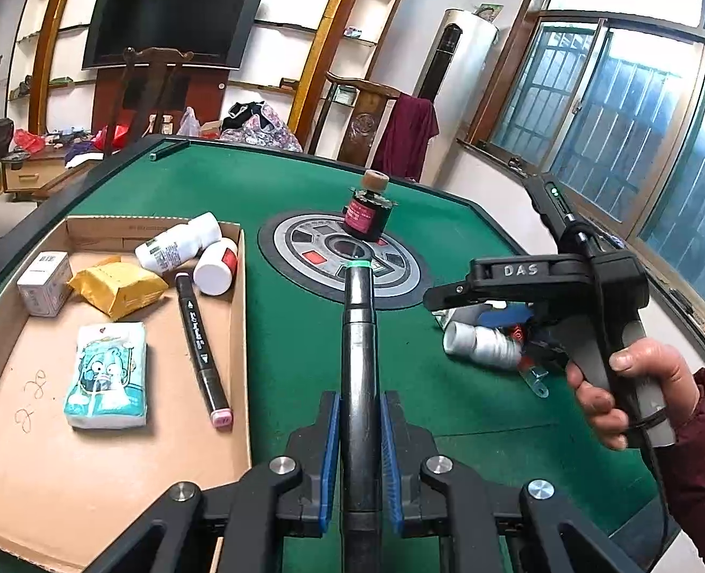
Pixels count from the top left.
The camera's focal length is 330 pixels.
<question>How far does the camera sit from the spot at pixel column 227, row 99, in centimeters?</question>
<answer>187.7</answer>
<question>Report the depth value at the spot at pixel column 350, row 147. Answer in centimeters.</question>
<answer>131.5</answer>
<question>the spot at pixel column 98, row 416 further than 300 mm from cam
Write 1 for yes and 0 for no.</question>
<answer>0</answer>
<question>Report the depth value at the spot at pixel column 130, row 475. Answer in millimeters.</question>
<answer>125</answer>
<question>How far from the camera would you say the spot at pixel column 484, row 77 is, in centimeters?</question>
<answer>172.3</answer>
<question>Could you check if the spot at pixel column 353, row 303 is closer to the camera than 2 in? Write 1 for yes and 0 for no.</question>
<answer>0</answer>
